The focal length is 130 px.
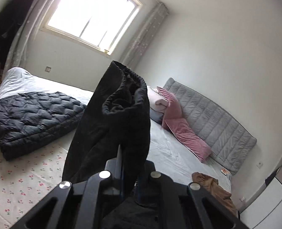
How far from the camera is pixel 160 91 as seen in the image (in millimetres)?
1812

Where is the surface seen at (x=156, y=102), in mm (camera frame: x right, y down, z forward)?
(191, -149, 1586)

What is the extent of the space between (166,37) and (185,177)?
2.589m

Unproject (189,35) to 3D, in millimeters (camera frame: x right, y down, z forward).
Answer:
(977, -1552, 2068)

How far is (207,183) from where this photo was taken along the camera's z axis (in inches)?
29.49

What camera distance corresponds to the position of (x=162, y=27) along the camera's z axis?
8.106 feet

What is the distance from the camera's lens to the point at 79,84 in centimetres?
209.8

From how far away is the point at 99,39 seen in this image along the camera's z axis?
6.517 feet

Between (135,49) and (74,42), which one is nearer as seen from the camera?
(74,42)

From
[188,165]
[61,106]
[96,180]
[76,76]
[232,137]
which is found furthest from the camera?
[76,76]

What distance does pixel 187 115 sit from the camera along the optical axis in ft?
6.090

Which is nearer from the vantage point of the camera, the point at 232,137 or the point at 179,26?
the point at 232,137

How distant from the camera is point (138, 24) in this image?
2269 millimetres

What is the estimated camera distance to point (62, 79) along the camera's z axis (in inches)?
71.47

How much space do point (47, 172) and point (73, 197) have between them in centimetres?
36.0

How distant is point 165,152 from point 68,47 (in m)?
2.015

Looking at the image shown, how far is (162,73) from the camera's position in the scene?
2.280 m

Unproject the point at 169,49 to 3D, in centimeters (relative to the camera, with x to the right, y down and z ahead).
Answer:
(57.2, -127.1, 228.0)

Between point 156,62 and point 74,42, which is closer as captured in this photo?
point 74,42

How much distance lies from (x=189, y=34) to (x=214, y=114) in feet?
5.342

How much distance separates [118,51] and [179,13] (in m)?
1.817

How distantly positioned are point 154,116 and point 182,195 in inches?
62.96

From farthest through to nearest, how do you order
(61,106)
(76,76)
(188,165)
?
(76,76) > (188,165) > (61,106)
